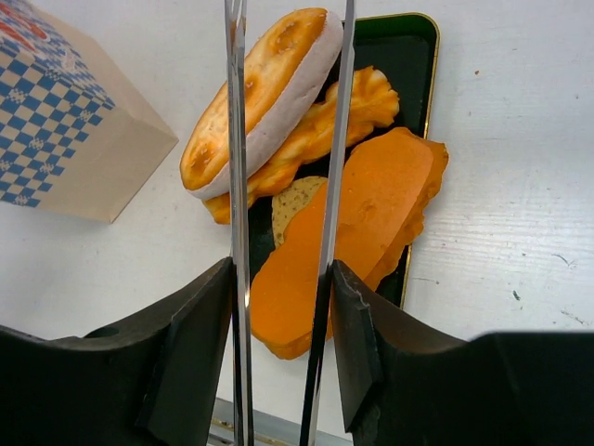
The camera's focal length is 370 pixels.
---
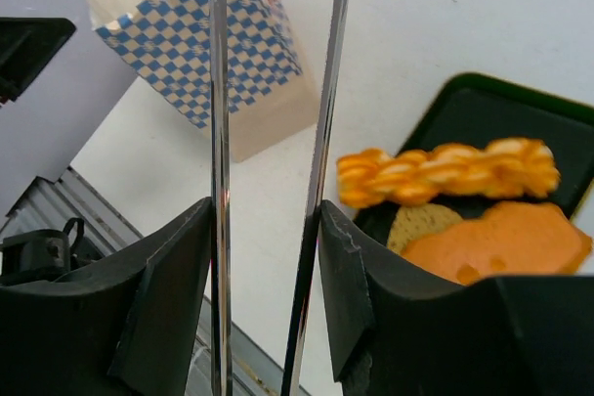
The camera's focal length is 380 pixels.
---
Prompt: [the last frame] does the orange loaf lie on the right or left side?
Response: right

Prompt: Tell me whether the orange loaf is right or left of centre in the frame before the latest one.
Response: right

